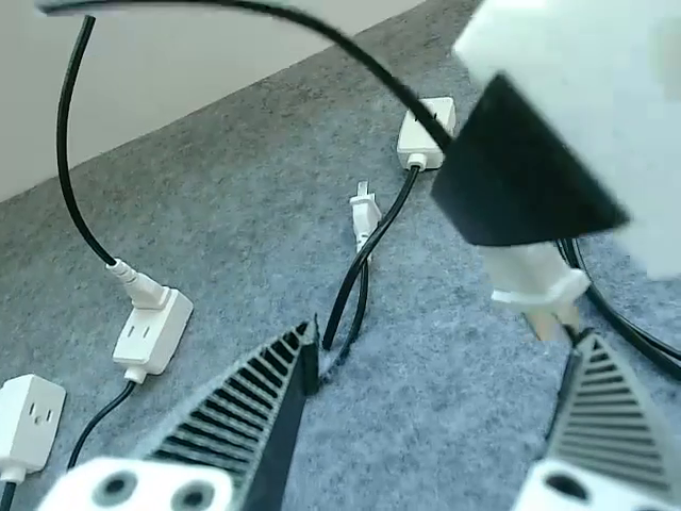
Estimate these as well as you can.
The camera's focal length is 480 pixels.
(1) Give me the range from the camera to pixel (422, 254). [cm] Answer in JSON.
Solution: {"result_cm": 26.7}
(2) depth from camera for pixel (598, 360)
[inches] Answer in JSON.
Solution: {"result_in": 4.0}
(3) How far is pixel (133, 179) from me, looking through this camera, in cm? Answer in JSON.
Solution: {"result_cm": 41.6}
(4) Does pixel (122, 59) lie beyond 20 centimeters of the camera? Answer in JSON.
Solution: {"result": true}
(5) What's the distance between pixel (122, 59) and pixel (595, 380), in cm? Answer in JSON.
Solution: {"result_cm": 43.1}
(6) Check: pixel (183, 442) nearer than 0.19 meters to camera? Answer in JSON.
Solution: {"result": true}
